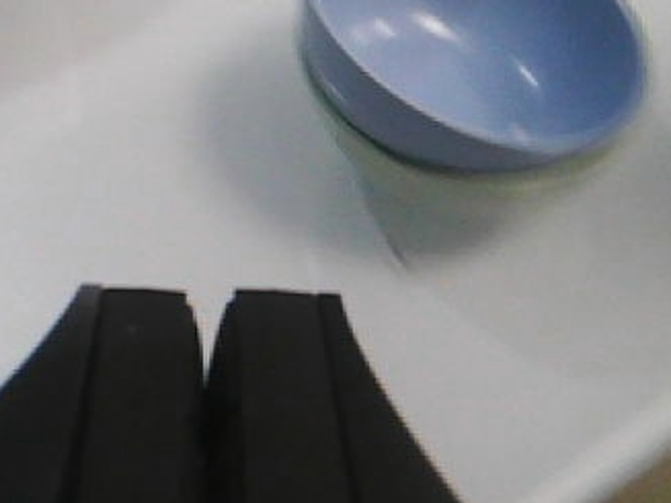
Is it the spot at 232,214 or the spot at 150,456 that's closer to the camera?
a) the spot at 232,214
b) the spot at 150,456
b
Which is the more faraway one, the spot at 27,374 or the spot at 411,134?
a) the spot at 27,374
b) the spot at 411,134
b
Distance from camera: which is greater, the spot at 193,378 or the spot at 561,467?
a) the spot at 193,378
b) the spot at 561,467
b
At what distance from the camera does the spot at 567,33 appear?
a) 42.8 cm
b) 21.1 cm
a
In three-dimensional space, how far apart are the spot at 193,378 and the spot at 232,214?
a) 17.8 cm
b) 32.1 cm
b
